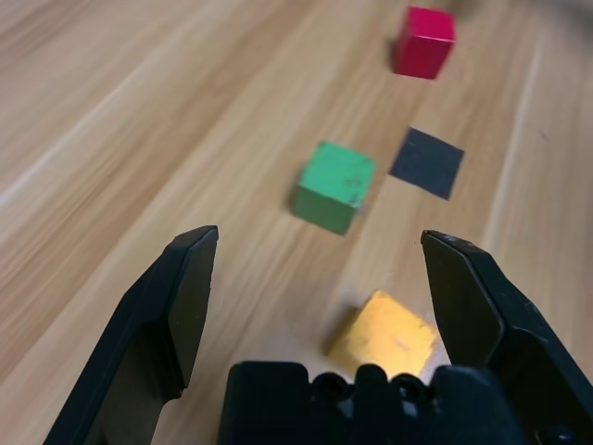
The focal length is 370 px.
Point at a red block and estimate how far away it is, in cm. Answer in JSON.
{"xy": [424, 44], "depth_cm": 29.7}
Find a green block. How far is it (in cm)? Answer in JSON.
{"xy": [336, 178], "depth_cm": 22.0}
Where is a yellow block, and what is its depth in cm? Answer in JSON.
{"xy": [387, 336], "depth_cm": 17.7}
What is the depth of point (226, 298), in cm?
22.1
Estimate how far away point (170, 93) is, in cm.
29.0
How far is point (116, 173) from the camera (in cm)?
25.3
